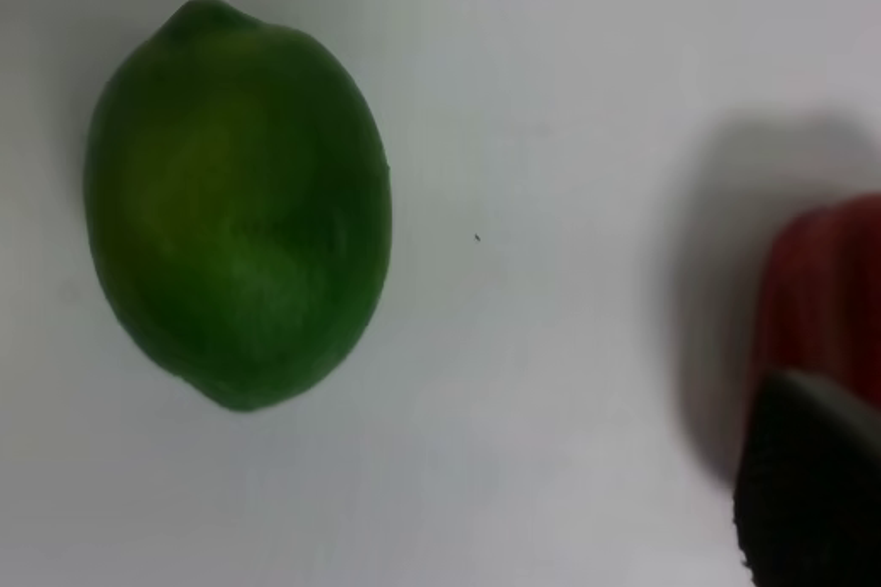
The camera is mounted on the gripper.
Query: where's the lime from the tool tip, lateral vertical and depth
I need it in inches. Format: JSON Positive means right and down and forward.
Result: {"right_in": -0.8, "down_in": -0.4, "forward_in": 2.5}
